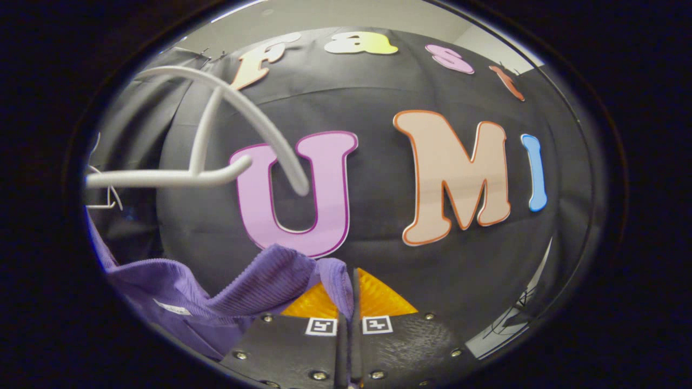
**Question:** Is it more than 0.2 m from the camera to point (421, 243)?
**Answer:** yes

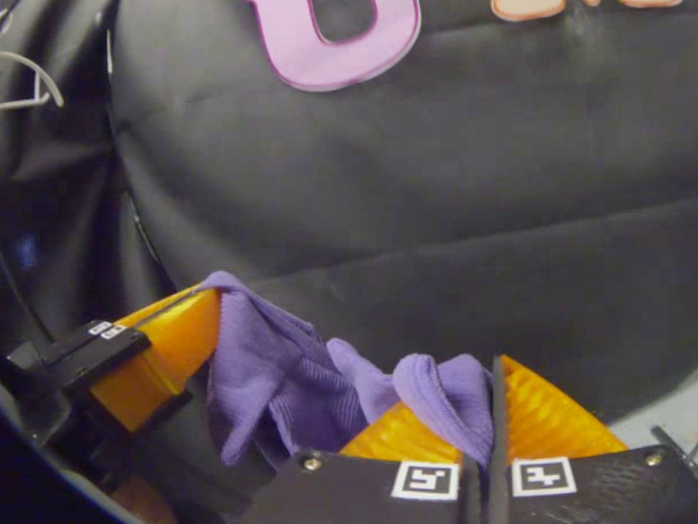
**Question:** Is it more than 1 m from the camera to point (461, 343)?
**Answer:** no

